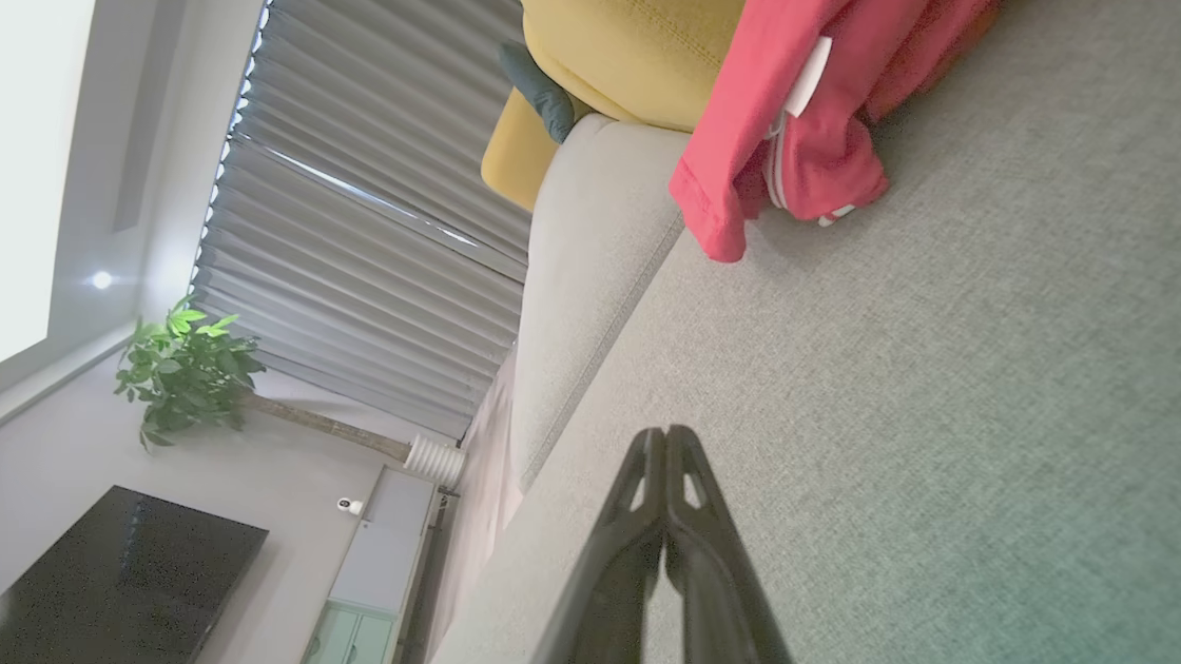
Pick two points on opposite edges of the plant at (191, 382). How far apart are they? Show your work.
Actual span: about 69.0 cm
Edges: (160, 323), (215, 426)
Span in the image = sqrt((215 - 160)^2 + (426 - 323)^2) = 117 px
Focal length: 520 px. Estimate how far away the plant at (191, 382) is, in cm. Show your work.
Distance from the camera = focal length * actual span / span in the image = 520 * 69.0 / 117 = 306.7 cm
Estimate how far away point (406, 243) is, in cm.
363.0
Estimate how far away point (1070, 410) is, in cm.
12.2
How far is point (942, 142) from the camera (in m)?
0.185
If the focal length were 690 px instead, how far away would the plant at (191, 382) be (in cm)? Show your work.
Distance from the camera = focal length * actual span / span in the image = 690 * 69.0 / 117 = 406.9 cm
